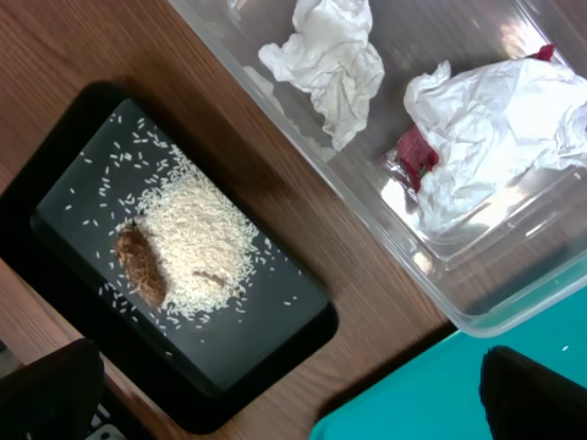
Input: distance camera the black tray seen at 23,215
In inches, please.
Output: 14.1 inches
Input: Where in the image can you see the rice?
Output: 202,245
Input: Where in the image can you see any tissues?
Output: 323,60
